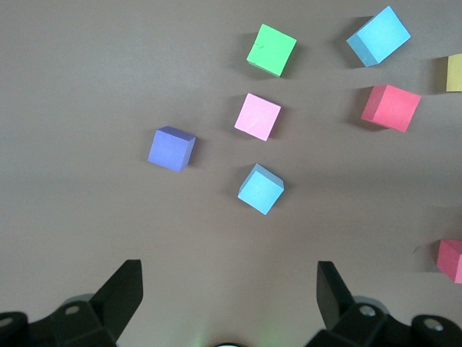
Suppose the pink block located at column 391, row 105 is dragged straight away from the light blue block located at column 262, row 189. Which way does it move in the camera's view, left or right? right
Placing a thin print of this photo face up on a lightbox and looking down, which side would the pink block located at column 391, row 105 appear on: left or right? right
